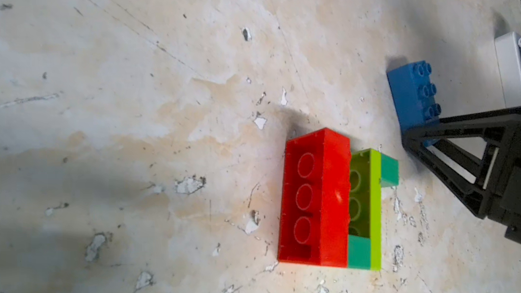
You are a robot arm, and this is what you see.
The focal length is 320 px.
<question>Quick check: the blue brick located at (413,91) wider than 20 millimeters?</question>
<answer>Yes</answer>
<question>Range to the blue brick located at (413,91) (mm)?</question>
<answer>Approx. 258 millimeters</answer>
